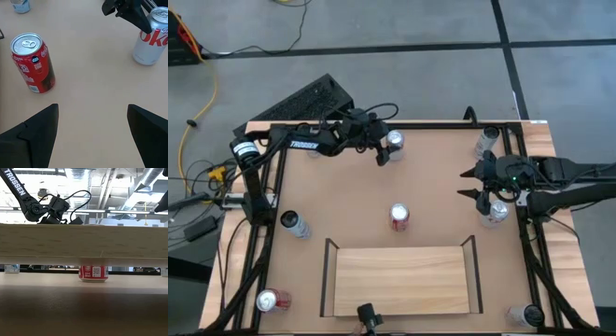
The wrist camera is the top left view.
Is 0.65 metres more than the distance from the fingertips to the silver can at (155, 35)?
Yes.
